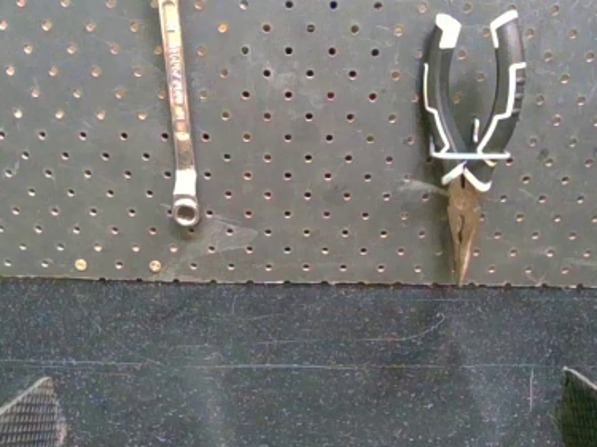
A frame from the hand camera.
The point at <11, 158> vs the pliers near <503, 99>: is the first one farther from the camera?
Yes
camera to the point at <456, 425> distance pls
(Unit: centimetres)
27.0 centimetres
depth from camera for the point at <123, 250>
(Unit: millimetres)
359 millimetres
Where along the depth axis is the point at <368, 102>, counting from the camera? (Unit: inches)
12.5 inches
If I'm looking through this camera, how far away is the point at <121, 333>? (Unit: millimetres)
324 millimetres
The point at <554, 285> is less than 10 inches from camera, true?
No
